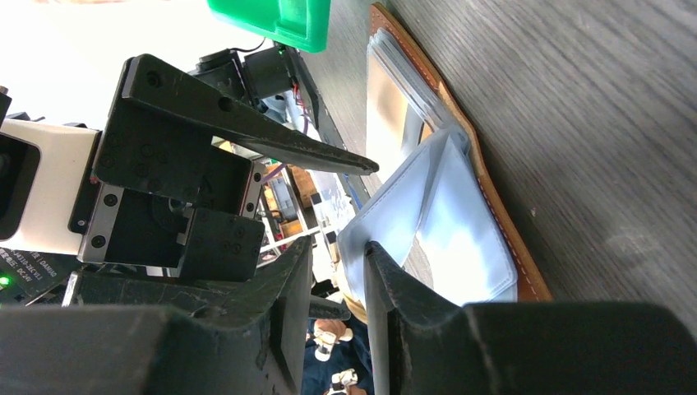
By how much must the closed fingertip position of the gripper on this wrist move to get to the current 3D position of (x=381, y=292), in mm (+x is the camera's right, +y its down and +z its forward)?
(12, 4, -61)

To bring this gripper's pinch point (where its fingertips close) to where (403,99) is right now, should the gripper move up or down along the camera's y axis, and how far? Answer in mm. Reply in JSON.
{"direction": "up", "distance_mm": 63}

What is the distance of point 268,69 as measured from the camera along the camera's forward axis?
0.482 metres

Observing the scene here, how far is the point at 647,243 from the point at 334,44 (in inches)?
10.11

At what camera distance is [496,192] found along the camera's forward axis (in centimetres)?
12.5

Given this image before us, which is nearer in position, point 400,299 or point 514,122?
point 400,299

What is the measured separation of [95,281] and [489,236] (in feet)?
0.520

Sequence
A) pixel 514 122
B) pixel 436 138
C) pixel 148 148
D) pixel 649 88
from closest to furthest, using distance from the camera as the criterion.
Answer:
pixel 649 88 → pixel 514 122 → pixel 436 138 → pixel 148 148

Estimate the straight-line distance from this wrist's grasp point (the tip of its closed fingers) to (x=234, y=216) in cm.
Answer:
8.7

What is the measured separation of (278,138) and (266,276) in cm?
9.2

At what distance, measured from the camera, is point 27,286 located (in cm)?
20.3

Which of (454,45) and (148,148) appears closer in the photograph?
(454,45)

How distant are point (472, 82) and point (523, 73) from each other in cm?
2.7

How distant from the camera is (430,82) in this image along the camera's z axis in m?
0.142

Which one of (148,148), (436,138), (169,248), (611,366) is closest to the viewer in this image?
(611,366)

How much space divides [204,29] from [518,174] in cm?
77.3

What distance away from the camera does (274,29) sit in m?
0.200

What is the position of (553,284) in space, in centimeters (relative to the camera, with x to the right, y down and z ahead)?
(7.1, 2.8, 12.1)

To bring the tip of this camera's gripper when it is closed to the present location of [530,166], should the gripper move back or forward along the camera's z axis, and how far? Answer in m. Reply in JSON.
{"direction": "back", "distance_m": 0.039}

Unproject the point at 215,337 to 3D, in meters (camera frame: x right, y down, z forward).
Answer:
(-0.016, 0.017, 0.044)

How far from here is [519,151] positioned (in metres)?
0.112

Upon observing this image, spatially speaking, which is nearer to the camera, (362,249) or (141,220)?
(362,249)

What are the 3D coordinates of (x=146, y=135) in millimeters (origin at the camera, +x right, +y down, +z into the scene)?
(-92, -31, 164)

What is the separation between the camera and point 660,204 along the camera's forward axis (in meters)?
0.075

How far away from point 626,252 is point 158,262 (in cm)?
19.2

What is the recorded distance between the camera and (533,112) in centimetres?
10.0

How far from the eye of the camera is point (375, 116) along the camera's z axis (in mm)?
198
